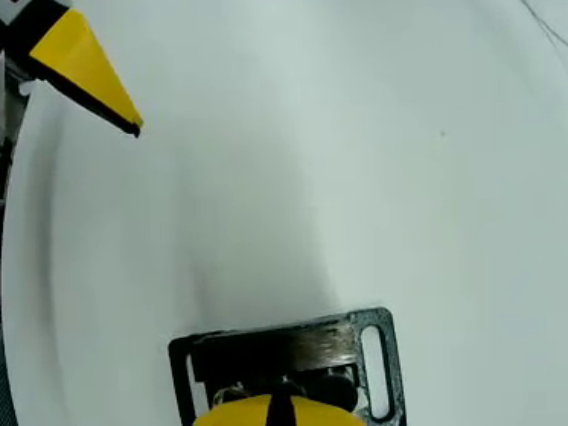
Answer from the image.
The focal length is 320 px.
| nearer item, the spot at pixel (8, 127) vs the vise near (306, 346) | the vise near (306, 346) |
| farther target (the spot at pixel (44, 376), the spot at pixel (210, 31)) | the spot at pixel (210, 31) |
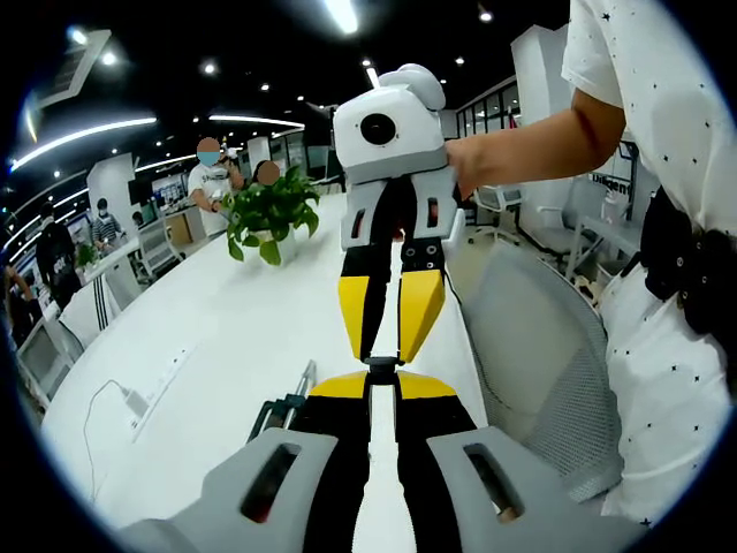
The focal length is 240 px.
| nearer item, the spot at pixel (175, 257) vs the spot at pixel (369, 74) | the spot at pixel (175, 257) |
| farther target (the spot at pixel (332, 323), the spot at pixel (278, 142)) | the spot at pixel (278, 142) |
